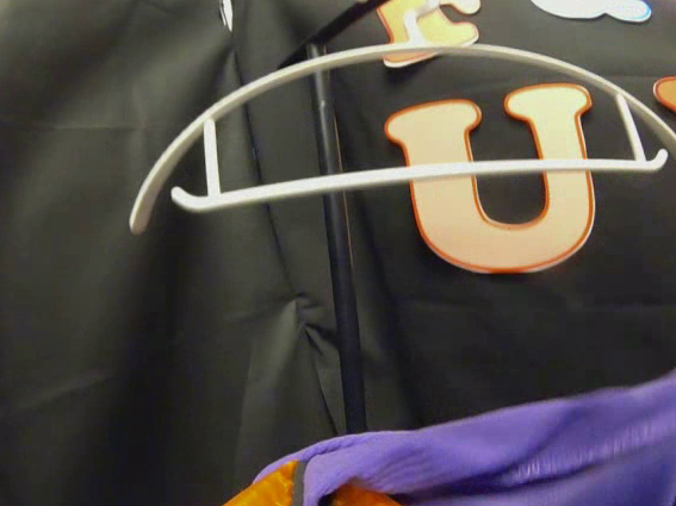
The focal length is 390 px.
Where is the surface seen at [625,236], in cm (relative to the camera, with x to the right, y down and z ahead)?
(40.1, -3.9, 42.2)

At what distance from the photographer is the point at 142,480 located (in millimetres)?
369

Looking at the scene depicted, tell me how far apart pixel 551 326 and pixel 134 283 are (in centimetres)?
59.6

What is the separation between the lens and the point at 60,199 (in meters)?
0.386

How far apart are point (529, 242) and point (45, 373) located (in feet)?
2.126

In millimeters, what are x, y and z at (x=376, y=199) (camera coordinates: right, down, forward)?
(65, -104, 641)

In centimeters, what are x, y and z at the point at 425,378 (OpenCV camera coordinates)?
(15.0, 23.7, 59.9)

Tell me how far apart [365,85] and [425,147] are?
176 millimetres

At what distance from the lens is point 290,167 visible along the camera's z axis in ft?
2.454

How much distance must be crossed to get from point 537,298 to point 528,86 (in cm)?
35.9

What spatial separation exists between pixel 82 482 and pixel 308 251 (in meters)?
0.579

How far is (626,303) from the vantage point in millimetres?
421

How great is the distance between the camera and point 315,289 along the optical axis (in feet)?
2.378

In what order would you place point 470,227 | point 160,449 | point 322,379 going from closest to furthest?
point 160,449
point 470,227
point 322,379

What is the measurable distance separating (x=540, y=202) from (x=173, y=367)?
0.588 m

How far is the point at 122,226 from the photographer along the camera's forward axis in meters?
0.469

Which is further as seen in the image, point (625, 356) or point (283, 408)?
point (283, 408)

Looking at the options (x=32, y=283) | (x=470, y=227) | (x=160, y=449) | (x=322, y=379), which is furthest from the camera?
(x=322, y=379)

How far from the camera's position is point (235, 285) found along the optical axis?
64.5cm

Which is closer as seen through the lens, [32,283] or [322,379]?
[32,283]

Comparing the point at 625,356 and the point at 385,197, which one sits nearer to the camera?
the point at 625,356

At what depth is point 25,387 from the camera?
0.930 ft

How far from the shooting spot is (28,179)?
345mm
